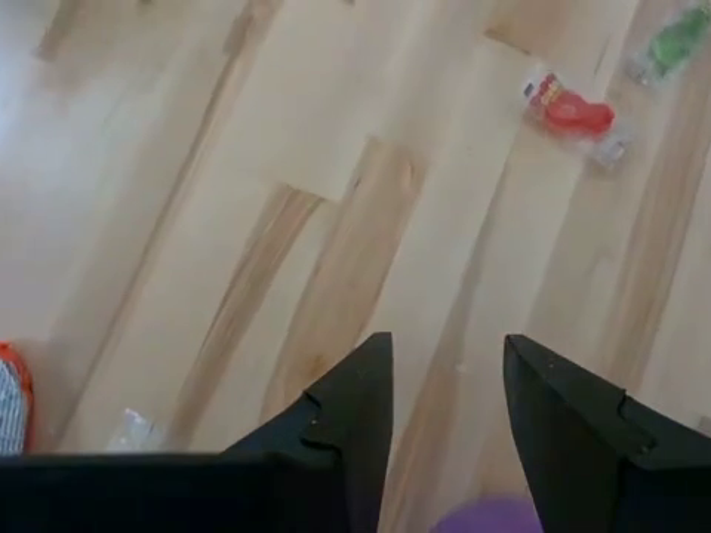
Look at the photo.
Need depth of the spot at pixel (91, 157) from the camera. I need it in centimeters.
About 32 centimeters
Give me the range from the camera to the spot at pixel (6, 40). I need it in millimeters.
About 332 millimeters
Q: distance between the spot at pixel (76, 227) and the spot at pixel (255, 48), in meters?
About 0.16 meters
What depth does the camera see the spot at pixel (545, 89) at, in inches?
About 12 inches
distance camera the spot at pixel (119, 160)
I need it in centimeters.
About 32 centimeters
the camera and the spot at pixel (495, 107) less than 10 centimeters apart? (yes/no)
No
